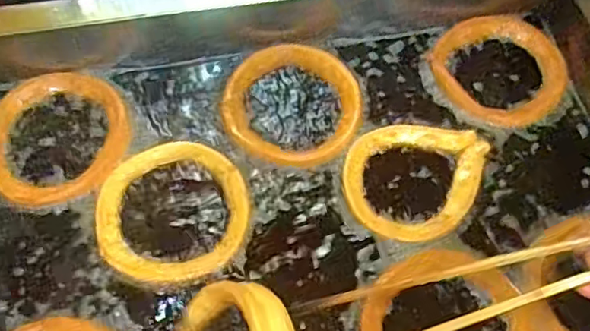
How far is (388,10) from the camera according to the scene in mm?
821

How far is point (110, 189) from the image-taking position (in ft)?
2.164

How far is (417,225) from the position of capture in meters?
0.642

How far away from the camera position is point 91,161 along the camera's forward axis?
0.678 m

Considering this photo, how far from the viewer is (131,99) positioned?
0.722 meters

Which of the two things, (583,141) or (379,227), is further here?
(583,141)

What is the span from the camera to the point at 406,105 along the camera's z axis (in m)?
0.730

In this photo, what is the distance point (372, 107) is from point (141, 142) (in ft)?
0.913

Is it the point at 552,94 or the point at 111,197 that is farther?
the point at 552,94

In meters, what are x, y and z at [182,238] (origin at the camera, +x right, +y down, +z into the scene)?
(-0.121, 0.078, 0.632)

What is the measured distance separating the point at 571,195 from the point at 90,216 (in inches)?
21.19

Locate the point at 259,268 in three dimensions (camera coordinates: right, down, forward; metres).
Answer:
(-0.037, 0.107, 0.617)

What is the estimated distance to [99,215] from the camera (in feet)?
2.110

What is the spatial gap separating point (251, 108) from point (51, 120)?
23.7 cm

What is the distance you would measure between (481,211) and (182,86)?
38.4cm

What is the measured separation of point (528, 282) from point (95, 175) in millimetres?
479

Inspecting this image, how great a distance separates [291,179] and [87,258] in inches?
9.18

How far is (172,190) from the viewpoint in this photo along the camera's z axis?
2.175 ft

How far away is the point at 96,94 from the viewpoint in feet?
2.359

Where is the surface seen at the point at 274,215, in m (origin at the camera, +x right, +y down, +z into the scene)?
(-0.023, 0.055, 0.648)
